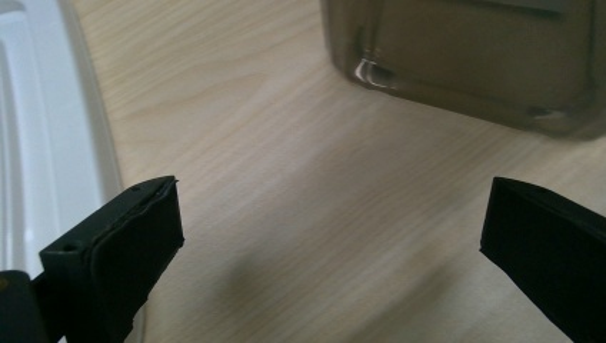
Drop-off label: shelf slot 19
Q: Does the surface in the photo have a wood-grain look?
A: Yes, it does.
Q: What's the distance from my viewpoint to the point at (45, 143), in m?
A: 0.139 m
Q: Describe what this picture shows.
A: Two black gripper fingers reach over a light wood-grain surface, with a white plastic object at the left edge and a brownish see-through container at the top right.
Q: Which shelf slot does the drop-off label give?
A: Slot 19
